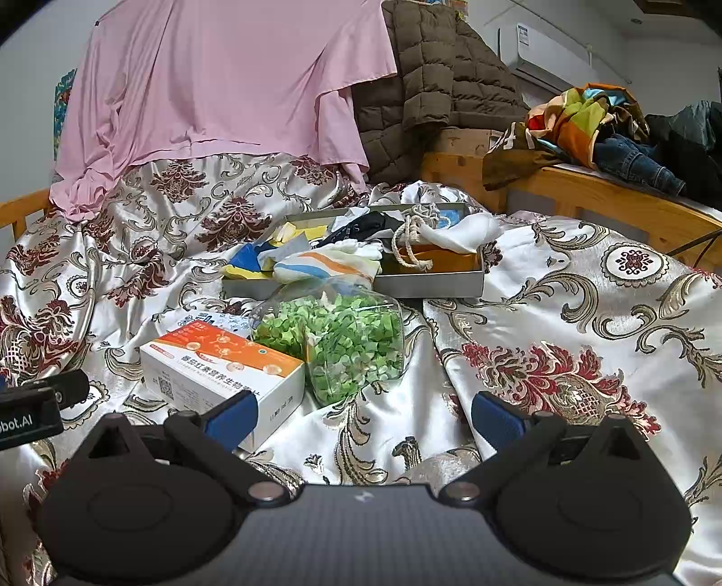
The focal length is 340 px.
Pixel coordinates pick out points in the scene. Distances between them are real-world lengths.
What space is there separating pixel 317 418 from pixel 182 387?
4.27 inches

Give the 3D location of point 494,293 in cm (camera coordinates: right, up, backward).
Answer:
(16.5, 2.6, -40.7)

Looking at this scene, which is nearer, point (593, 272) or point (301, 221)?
point (593, 272)

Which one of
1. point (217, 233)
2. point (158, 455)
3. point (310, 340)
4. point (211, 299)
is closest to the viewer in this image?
point (158, 455)

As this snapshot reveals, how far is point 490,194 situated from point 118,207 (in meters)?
0.821

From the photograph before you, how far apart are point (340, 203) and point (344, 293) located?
1.685 ft

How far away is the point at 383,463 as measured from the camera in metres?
0.211

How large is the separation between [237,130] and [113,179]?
44.4cm

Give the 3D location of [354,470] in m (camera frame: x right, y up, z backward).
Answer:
(-0.007, -0.106, -0.209)

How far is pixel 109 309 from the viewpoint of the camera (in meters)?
0.339

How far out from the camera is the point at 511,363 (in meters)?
0.291

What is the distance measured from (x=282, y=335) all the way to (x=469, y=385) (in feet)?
0.539

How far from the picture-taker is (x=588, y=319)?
311mm

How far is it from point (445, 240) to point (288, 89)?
1.009 m

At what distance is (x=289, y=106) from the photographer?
1.009 metres

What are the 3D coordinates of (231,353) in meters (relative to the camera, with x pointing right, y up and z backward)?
(-0.109, -0.032, -0.258)

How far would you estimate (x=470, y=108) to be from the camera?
783mm

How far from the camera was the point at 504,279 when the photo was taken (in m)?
0.415

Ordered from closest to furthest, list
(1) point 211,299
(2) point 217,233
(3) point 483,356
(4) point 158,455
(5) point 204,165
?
1. (4) point 158,455
2. (3) point 483,356
3. (1) point 211,299
4. (2) point 217,233
5. (5) point 204,165

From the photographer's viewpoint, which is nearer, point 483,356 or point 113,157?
point 483,356

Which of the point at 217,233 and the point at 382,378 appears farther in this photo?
the point at 217,233

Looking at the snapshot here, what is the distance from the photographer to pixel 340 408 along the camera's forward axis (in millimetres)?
255

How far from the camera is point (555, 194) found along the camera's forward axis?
492 mm
